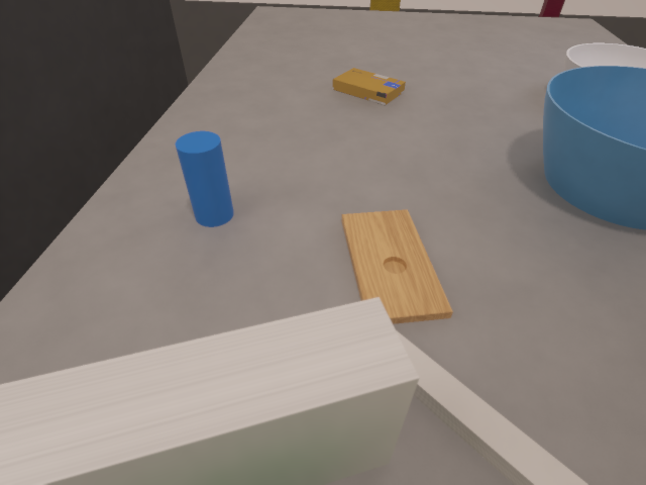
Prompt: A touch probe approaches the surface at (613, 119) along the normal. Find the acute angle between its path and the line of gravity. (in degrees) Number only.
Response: 69

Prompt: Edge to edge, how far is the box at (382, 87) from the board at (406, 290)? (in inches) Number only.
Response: 9.4

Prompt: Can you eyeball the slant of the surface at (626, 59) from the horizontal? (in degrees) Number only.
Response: 68

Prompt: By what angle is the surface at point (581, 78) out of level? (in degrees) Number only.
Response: 78

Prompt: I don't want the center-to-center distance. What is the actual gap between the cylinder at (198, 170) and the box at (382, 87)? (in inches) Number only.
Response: 11.3

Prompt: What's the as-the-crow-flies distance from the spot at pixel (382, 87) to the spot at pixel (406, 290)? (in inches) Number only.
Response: 14.2

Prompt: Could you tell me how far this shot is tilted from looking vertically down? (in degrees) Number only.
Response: 47

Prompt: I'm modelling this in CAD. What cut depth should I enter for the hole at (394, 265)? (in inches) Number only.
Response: 0.2

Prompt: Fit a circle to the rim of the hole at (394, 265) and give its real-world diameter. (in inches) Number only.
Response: 0.7

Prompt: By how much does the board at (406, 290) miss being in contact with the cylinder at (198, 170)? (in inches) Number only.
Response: 4.0

